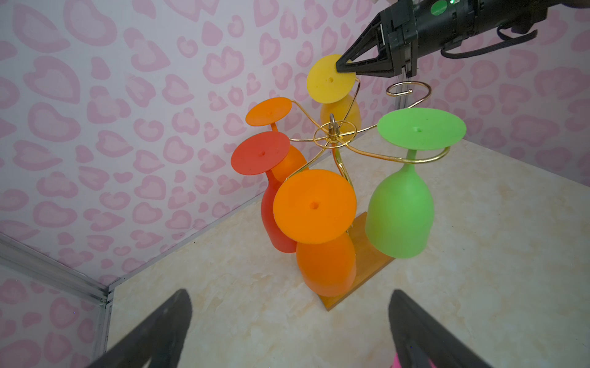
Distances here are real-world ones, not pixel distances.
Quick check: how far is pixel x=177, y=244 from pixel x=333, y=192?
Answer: 64.5 cm
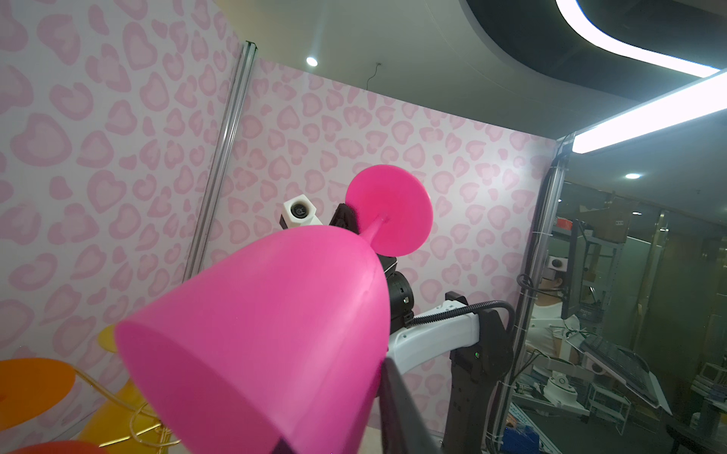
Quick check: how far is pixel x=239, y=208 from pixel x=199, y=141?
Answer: 20.7 cm
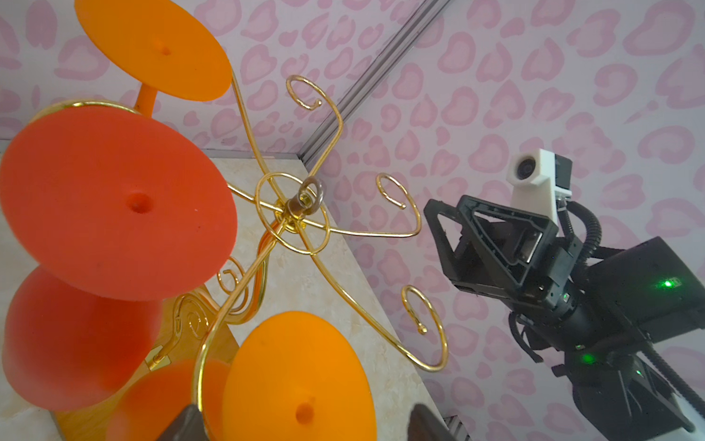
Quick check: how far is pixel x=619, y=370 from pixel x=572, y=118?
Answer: 45.4 cm
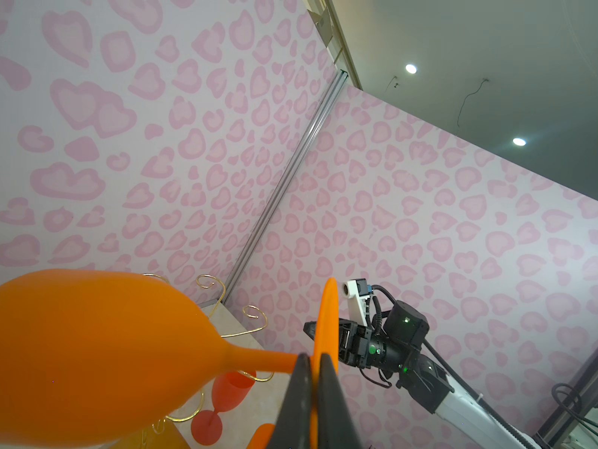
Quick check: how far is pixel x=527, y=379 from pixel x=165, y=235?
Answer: 105.1 cm
